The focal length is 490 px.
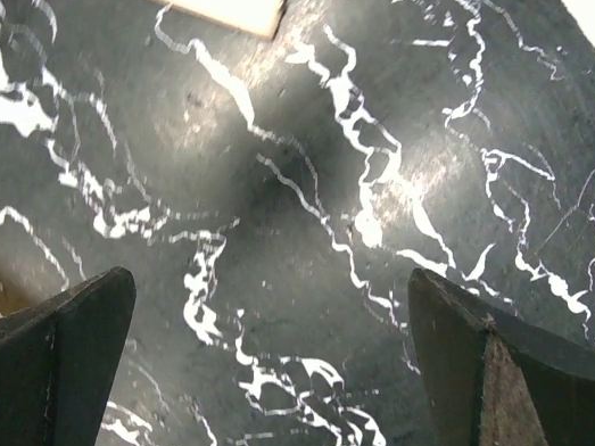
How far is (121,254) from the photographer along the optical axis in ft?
0.874

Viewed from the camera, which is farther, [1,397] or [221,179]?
[221,179]

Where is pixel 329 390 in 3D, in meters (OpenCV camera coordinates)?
(0.019, 0.099, 0.290)

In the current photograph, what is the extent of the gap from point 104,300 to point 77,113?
0.508 ft

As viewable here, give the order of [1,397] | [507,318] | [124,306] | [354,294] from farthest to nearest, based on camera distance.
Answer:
1. [354,294]
2. [124,306]
3. [507,318]
4. [1,397]

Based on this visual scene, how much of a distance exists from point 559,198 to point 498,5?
10.3 centimetres

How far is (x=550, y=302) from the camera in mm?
275

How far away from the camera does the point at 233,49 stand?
0.782 ft

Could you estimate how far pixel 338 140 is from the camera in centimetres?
25.0

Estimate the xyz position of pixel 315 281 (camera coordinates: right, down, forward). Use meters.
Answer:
(0.010, 0.032, 0.271)

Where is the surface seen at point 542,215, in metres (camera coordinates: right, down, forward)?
(0.129, -0.004, 0.261)

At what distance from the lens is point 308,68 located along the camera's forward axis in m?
0.241

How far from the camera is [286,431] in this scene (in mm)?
298

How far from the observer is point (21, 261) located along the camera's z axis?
0.267m

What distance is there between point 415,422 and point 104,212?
8.56 inches

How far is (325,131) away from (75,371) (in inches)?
6.84

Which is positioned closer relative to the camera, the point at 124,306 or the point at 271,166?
the point at 124,306

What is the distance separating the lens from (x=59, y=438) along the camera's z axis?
0.329 ft

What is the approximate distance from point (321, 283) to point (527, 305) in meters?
0.116

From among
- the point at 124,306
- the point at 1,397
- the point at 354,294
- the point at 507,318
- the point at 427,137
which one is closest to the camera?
the point at 1,397

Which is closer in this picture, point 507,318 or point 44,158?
point 507,318

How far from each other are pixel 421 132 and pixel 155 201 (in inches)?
5.59

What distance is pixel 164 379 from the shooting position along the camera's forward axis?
28.8 cm
